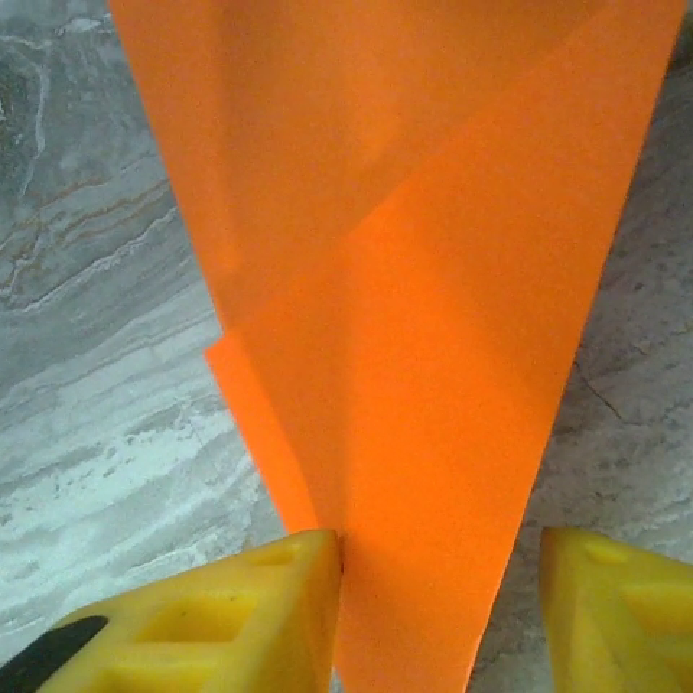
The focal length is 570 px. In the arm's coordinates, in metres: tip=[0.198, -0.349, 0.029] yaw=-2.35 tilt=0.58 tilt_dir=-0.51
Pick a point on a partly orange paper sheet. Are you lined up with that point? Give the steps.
Partly orange paper sheet: at (378, 422)
Going straight down, the gripper lands at: (436, 560)
Gap right in the picture ≈ -0.010 m
Gap up in the picture ≈ 0.023 m
Picture right, in the arm's axes = (cos(yaw), sin(yaw)) = (cos(-2.35), sin(-2.35)) = (-0.703, -0.711)
Picture up, in the arm's axes = (-sin(yaw), cos(yaw)) = (0.711, -0.703)
Move = gap right * picture right + gap up * picture up = -0.010 * (-0.703, -0.711) + 0.023 * (0.711, -0.703) = (0.023, -0.009) m
Goal = tip + move = (0.198, -0.349) + (0.023, -0.009) = (0.221, -0.358) m
Length of the move = sqrt(0.023^2 + (-0.009)^2) = 0.025 m
Lined up (within 0.02 m)? 0.025 >= 0.02, so no
